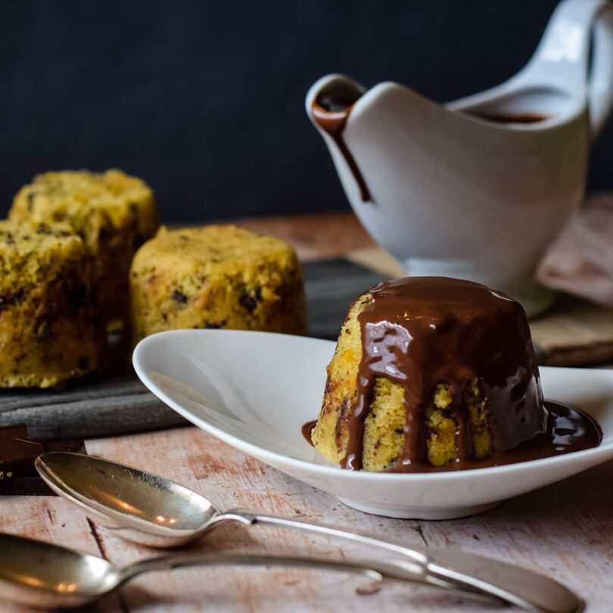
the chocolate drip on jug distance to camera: 609 millimetres
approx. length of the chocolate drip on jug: 52 millimetres
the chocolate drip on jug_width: 13 millimetres
